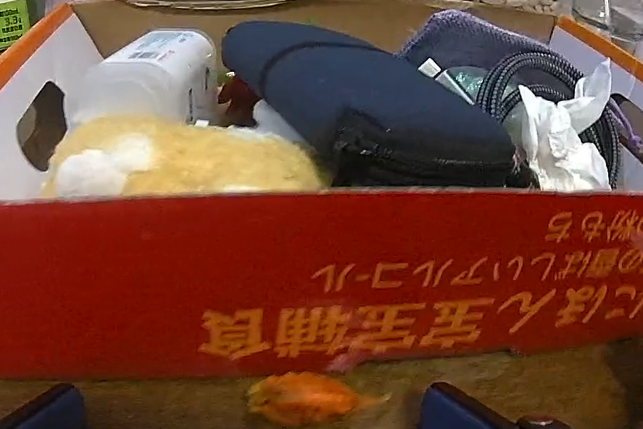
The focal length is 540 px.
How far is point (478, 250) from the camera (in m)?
0.13
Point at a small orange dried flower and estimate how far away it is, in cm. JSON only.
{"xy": [305, 398], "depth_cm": 15.0}
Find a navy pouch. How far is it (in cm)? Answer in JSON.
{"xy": [374, 112], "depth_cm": 14.5}
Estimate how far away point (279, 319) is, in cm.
14.7
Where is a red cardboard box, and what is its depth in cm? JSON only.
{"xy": [112, 270], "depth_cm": 13.2}
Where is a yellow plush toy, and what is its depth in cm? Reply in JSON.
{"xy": [185, 162], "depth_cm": 15.9}
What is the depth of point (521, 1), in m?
0.42
